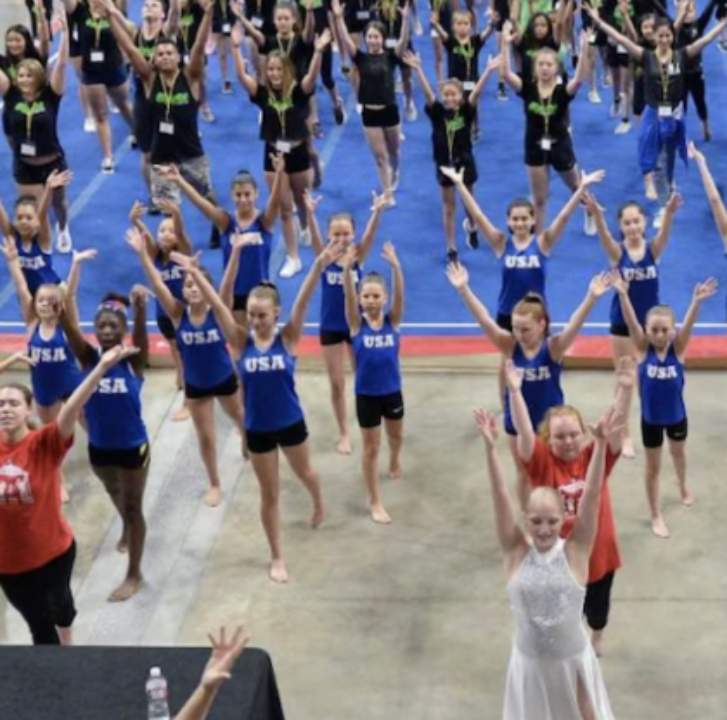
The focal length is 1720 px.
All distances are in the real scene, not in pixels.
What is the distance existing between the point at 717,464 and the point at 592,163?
17.7 feet

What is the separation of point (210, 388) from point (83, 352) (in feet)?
2.66

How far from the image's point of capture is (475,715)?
329 inches

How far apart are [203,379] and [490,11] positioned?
24.1 feet

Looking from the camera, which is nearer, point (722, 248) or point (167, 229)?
point (167, 229)

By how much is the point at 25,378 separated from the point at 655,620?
5159mm

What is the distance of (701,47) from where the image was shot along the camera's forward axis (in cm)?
1446

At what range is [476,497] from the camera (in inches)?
407

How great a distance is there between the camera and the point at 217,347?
32.5 feet

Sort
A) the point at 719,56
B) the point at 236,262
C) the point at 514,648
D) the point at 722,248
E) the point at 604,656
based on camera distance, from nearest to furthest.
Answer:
the point at 514,648
the point at 604,656
the point at 236,262
the point at 722,248
the point at 719,56

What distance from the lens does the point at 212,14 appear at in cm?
1501

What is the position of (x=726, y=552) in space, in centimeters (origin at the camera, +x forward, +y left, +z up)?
(958, -202, -108)

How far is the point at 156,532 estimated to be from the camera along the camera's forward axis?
10278mm

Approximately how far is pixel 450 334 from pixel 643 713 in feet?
15.2

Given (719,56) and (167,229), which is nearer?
(167,229)

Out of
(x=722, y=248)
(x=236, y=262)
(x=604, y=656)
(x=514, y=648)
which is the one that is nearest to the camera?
(x=514, y=648)

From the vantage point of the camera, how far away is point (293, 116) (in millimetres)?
13370

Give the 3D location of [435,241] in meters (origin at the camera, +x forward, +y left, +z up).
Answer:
(13.96, -0.58, 0.96)

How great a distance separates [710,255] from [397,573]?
4963 millimetres

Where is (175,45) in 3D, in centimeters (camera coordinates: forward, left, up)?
(1357, 147, 247)

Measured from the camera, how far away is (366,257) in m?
12.4

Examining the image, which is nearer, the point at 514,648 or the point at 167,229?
the point at 514,648

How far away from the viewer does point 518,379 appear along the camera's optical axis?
9.21 metres
